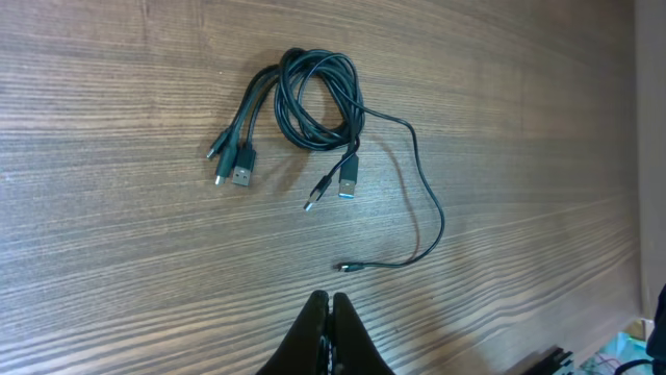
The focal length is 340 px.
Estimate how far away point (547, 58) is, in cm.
52.5
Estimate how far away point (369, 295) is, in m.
0.335
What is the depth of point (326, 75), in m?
0.295
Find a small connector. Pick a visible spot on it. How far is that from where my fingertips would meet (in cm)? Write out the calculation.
Where the fingertips would meet: at (330, 308), depth ≈ 9.5 cm
Small connector: at (244, 167), depth ≈ 25.5 cm
Forward = object depth − fingertip depth = 25.5 − 9.5 = 16.0 cm
Right of the fingertips ≈ -6.7 cm
Down from the fingertips ≈ -5.0 cm
Total distance = √(forward² + right² + down²) = √(16.0² + (-6.7)² + (-5.0)²) = 18.1 cm
